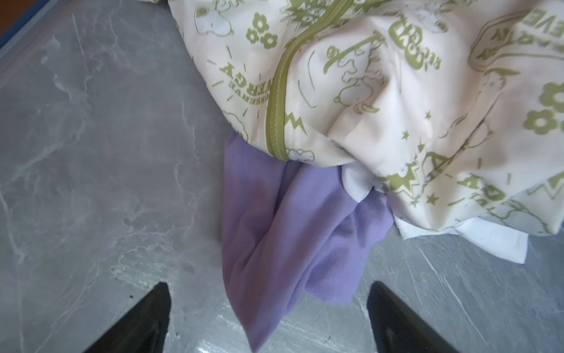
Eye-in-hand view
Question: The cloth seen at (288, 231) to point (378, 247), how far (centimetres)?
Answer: 13.8 centimetres

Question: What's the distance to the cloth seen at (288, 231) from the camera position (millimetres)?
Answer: 165 millimetres

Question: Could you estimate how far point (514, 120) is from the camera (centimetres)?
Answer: 13.3 centimetres

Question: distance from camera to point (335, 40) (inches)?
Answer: 5.7 inches

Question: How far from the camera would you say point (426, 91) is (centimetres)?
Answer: 15.8 centimetres

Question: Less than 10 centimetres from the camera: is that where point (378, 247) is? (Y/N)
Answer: N

